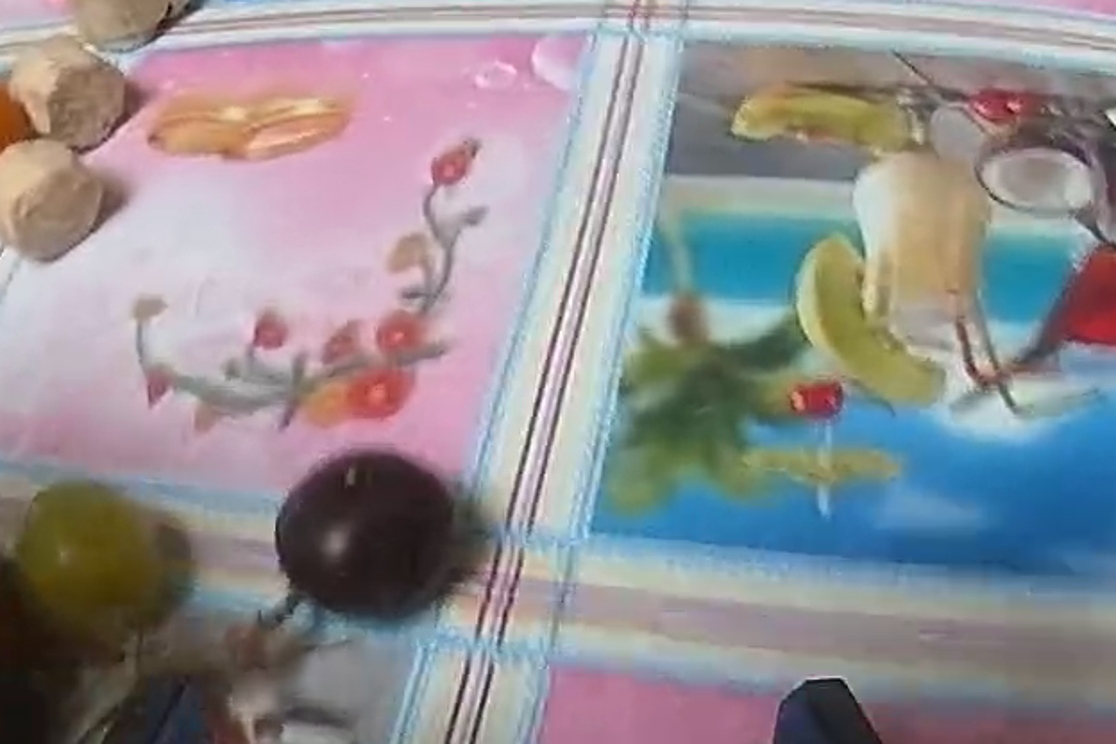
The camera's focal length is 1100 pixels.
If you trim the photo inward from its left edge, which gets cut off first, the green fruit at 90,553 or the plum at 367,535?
The green fruit
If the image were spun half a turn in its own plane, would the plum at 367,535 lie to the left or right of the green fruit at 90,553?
Left
